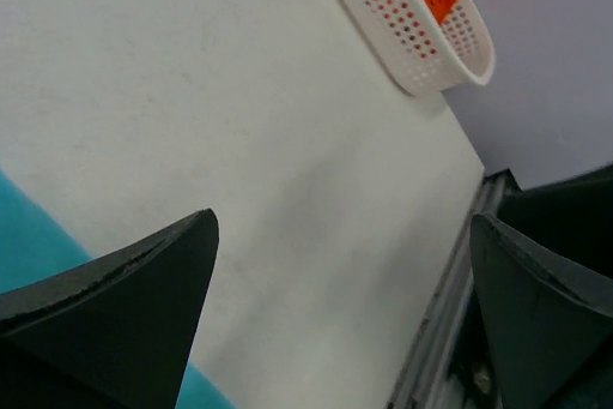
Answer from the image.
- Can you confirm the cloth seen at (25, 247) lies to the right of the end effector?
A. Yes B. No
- B. No
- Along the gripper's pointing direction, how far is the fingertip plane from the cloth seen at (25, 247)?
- 0.6 inches
